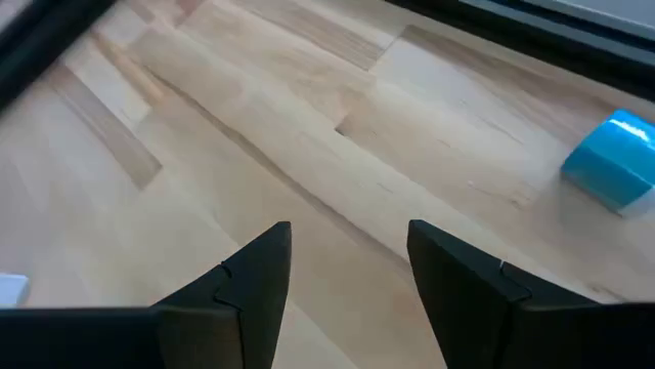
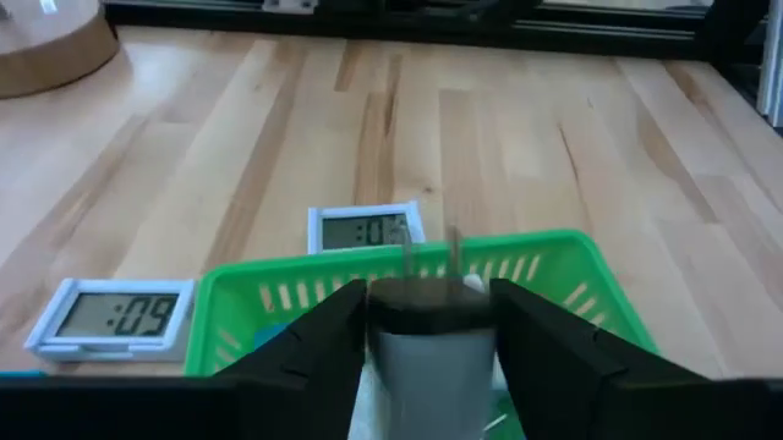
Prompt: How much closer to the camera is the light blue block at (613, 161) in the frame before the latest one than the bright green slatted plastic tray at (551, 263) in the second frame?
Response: 0.043 m

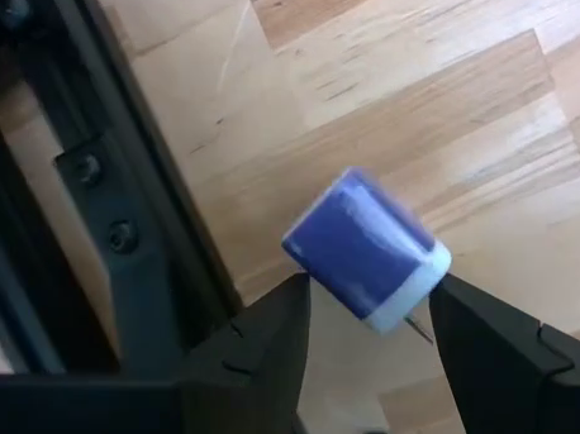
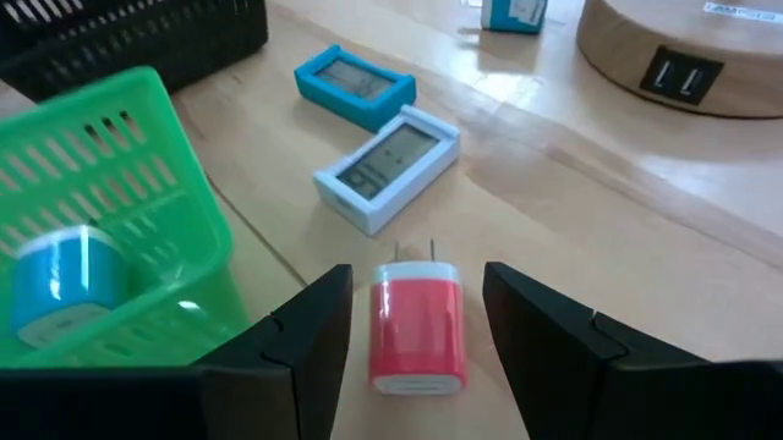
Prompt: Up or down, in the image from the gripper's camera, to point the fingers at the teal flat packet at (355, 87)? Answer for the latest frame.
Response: Up

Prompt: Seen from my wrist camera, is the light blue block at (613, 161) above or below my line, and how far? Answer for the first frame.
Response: Up 0.019 m

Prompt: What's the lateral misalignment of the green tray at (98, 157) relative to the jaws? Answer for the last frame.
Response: Left 0.131 m

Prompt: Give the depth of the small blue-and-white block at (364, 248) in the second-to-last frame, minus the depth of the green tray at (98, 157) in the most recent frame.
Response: -0.074 m

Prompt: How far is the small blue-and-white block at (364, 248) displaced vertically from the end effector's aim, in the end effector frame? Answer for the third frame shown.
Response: Up 0.018 m

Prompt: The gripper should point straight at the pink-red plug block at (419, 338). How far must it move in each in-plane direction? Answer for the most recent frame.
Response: Left 0.002 m and down 0.018 m

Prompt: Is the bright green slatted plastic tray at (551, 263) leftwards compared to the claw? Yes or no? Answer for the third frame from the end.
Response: No

